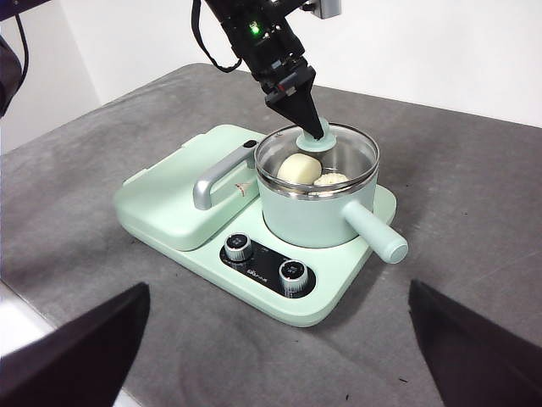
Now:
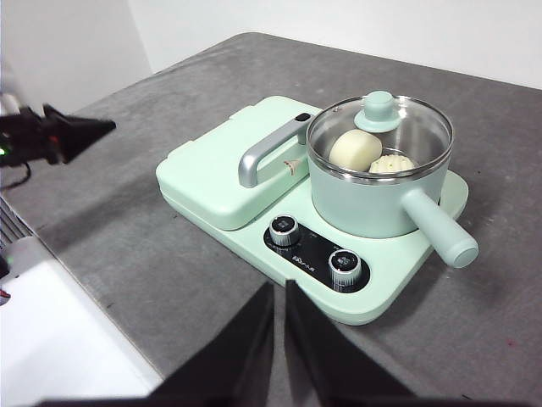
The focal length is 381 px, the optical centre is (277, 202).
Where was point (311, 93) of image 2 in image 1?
[258, 120]
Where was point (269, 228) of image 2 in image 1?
[224, 246]
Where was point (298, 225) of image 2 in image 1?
[251, 241]
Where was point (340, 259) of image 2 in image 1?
[288, 269]
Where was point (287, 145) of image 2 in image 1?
[237, 169]
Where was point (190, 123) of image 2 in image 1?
[143, 151]
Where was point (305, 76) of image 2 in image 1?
[252, 104]
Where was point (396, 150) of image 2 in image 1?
[334, 169]
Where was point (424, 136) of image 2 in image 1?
[355, 156]
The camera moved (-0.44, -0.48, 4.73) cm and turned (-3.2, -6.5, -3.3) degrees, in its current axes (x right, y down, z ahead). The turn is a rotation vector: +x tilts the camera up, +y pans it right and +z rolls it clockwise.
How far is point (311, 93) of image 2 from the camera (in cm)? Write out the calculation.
Same point in image 1: (258, 120)
Lens distortion: small
Without the rotation = (258, 120) rotated by (3.2, 6.5, 3.3) degrees = (307, 98)
Parallax in y = 98 - 93 = 5 px, too small to triangulate
Estimated depth ≈ 80.1 cm
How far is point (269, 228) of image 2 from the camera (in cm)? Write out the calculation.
Same point in image 1: (224, 246)
Lens distortion: small
Without the rotation = (224, 246) rotated by (3.2, 6.5, 3.3) degrees = (266, 222)
Parallax in y = 222 - 228 = -6 px, too small to triangulate
Estimated depth ≈ 43.5 cm
